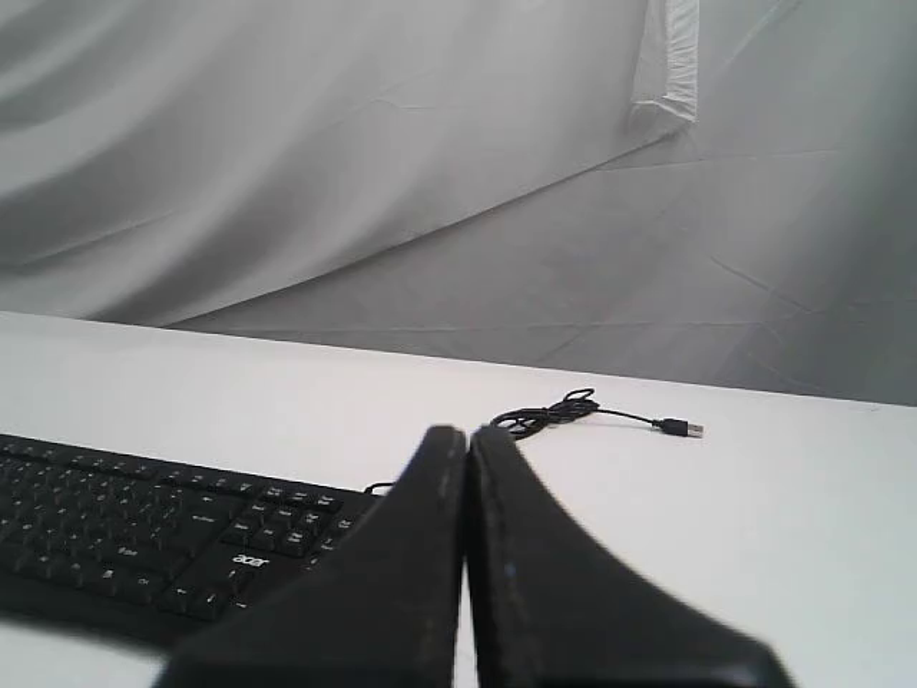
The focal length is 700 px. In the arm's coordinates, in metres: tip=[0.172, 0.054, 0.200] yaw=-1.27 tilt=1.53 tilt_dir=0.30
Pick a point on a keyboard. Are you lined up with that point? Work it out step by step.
Keyboard: at (159, 531)
Spot straight below the gripper: below the image
Error right in the image ~ -0.186 m
Error up in the image ~ 0.259 m
Image right, in the arm's axes = (cos(yaw), sin(yaw)) = (cos(-1.27), sin(-1.27)) = (0.296, -0.955)
Image up, in the arm's axes = (-sin(yaw), cos(yaw)) = (0.955, 0.296)
Move = error right * image right + error up * image up = -0.186 * (0.296, -0.955) + 0.259 * (0.955, 0.296) = (0.192, 0.254) m
Goal = tip + move = (0.172, 0.054) + (0.192, 0.254) = (0.364, 0.308) m
Distance to move = sqrt(0.192**2 + 0.254**2) = 0.318 m
Lined up (within 0.02 m)? 0.318 >= 0.02, so no
